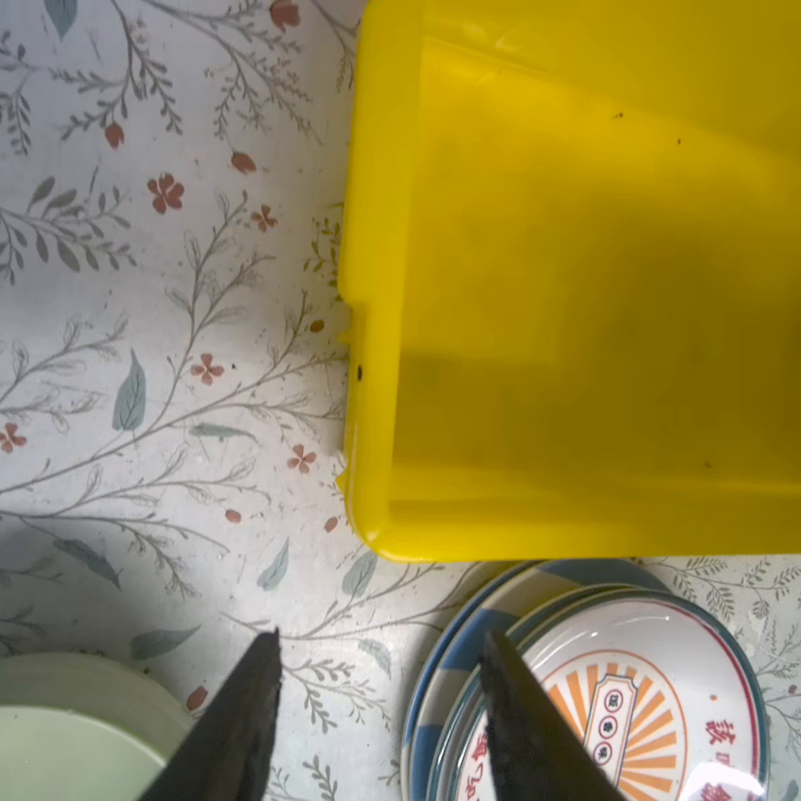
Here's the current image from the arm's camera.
Input: Of the right or left border of the picture, which does the blue-white striped plate at 547,579 sit nearer to? Return JSON.
Output: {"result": "right"}
Input: Which way, right or left, should the robot turn its wrist to bring the yellow plastic bin at 681,245 to the middle of the picture? Return JSON.
Output: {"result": "right"}
